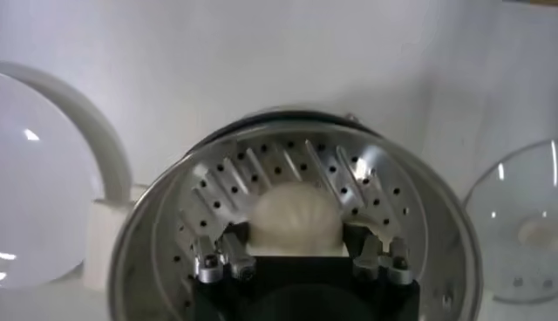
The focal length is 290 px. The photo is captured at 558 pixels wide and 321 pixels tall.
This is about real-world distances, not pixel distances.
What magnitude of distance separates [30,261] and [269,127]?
1.566 ft

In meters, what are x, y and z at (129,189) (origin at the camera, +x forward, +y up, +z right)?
(0.424, -0.038, -0.225)

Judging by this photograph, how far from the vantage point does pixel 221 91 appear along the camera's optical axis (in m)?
0.395

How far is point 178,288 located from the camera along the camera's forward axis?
0.993ft

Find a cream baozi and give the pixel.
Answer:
(295, 216)

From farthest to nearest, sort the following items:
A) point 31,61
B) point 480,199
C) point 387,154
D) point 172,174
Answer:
point 480,199
point 31,61
point 387,154
point 172,174

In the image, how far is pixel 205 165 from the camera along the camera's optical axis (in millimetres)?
270

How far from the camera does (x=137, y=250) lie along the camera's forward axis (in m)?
0.260

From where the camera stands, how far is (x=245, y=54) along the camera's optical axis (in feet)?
1.263

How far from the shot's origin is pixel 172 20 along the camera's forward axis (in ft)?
1.215

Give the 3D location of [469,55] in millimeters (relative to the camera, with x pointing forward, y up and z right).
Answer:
(398, 151, 260)

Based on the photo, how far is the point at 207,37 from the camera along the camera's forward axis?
0.378 m

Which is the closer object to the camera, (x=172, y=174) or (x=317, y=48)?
(x=172, y=174)

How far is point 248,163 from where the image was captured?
270 millimetres

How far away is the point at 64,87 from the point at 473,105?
0.569 metres

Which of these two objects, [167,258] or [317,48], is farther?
[317,48]

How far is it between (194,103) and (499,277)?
0.573 meters

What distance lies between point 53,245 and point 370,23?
1.830 ft
